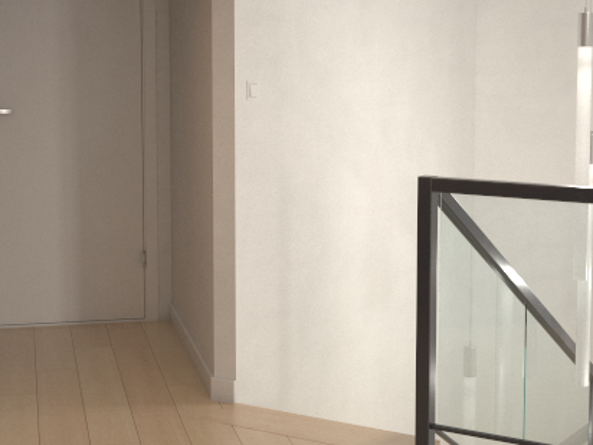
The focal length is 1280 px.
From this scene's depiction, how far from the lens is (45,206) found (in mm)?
6552

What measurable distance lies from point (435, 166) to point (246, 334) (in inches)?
70.4

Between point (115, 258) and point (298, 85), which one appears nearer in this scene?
point (298, 85)

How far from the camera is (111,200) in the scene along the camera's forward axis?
21.7 ft

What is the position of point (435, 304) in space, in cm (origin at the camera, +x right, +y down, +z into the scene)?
(49, 29, 452)

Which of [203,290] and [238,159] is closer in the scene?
[238,159]

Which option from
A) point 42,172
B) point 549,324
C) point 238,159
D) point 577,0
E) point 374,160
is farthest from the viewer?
point 577,0

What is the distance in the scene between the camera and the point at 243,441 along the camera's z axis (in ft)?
15.6

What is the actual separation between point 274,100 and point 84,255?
1.80 metres

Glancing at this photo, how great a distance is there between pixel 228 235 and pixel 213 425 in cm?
76

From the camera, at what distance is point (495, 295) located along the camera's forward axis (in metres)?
4.36

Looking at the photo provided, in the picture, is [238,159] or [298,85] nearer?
[238,159]

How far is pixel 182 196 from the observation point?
6.20m

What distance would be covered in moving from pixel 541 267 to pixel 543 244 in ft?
0.26

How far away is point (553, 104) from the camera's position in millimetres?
7056

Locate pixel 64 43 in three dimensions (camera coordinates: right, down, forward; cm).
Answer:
(-117, -90, 645)

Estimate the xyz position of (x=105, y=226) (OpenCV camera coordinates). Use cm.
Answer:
(-98, 2, 663)

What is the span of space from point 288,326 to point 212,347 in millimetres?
385

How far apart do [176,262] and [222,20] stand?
5.91ft

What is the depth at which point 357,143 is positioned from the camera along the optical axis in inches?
233

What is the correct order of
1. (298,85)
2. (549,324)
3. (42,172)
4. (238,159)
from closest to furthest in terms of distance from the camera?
(549,324), (238,159), (298,85), (42,172)

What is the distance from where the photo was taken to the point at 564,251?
13.8 ft

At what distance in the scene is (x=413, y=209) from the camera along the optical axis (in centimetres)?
644
